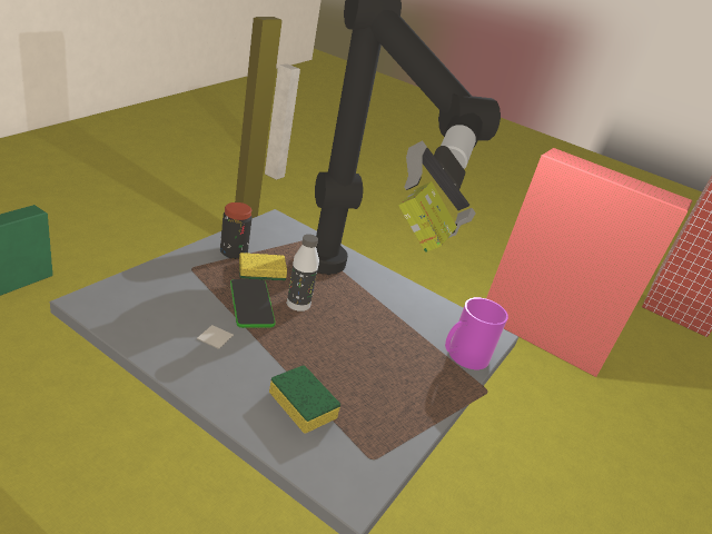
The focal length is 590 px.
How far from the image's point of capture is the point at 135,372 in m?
0.999

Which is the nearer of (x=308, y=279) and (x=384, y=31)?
(x=384, y=31)

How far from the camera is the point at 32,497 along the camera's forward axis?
149.3cm

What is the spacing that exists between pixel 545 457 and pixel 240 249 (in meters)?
1.288

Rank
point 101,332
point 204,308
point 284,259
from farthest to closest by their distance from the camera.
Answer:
point 284,259
point 204,308
point 101,332

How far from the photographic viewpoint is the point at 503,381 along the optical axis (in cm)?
225.1

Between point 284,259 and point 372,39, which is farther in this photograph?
point 284,259

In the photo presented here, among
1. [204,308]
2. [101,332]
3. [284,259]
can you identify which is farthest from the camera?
[284,259]

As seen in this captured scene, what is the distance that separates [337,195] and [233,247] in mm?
261

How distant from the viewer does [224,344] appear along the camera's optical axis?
3.538ft

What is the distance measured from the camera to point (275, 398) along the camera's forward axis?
98.4 cm

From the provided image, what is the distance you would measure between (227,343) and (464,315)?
449mm

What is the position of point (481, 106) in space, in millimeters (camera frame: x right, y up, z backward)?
(223, 287, -1053)

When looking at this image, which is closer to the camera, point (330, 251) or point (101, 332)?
point (101, 332)

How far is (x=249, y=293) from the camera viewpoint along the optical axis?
3.972 feet

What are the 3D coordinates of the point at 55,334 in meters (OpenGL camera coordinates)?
(-1.016, -0.227, -1.991)

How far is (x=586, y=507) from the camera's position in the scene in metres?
1.816

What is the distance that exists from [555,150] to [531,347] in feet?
2.663

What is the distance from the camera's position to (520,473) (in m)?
1.880

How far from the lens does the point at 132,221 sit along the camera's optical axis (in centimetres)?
268.5

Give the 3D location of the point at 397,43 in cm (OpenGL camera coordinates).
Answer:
(7.6, 40.5, -107.1)

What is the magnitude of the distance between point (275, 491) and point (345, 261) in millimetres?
730

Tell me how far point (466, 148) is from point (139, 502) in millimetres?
1237
